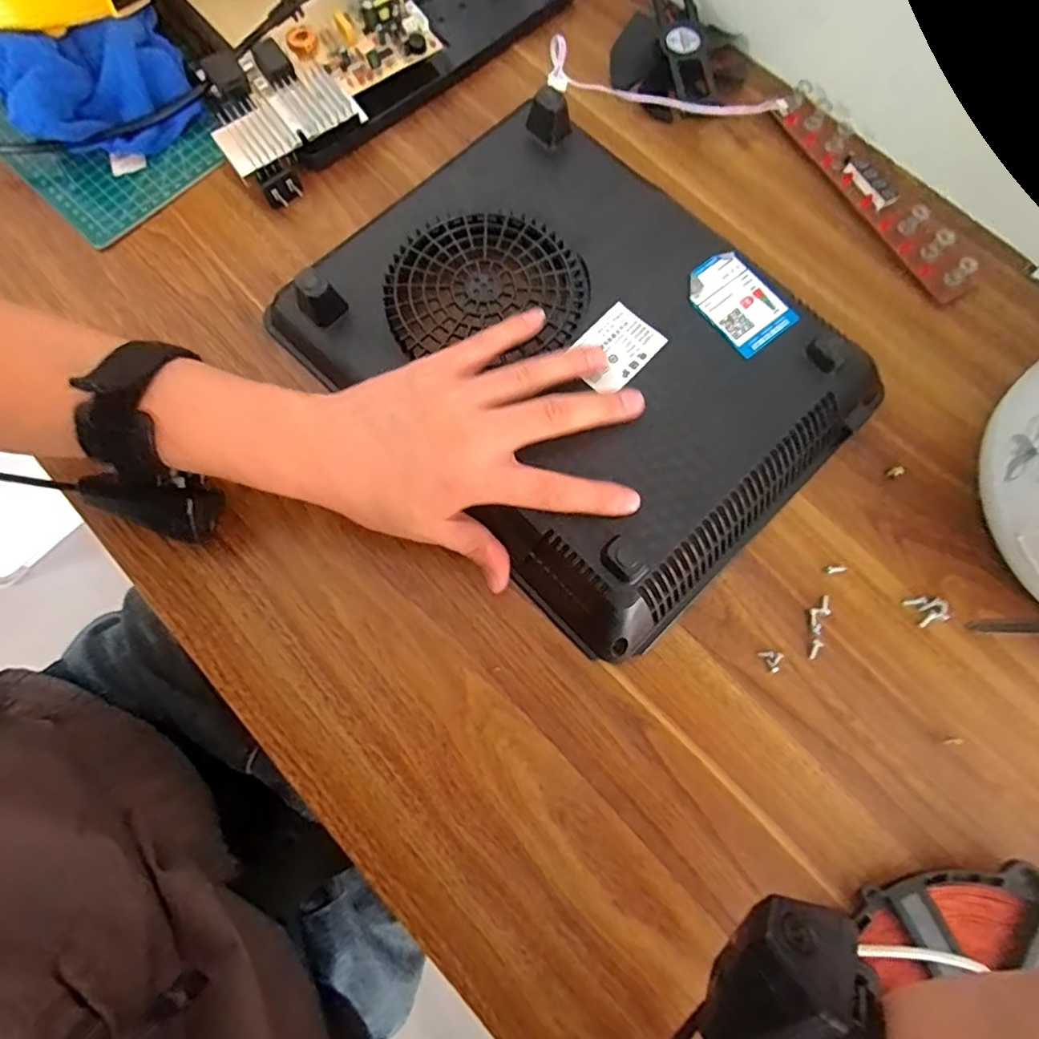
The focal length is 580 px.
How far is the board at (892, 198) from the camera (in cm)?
42.3
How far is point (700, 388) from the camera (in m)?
0.346
